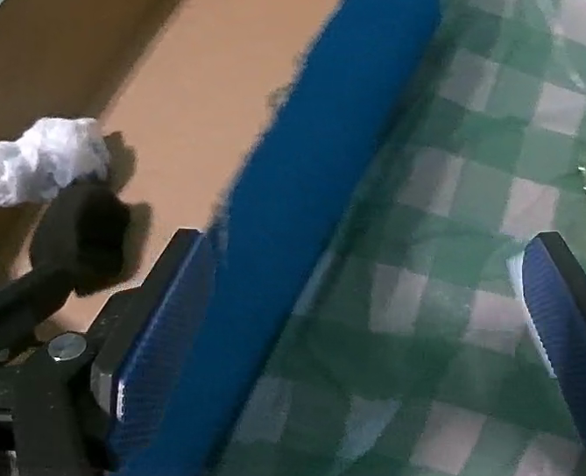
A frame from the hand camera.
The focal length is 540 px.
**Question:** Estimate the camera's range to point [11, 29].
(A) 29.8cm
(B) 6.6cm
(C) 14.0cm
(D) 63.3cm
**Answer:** A

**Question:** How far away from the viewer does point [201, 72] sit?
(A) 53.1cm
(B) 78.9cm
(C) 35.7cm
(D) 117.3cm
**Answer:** C

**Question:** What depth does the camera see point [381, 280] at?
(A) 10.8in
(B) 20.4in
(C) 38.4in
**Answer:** A

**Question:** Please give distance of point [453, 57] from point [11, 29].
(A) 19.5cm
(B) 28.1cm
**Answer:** B

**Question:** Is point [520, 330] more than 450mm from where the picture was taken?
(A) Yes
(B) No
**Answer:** B

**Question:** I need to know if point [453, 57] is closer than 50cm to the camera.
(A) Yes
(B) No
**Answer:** A

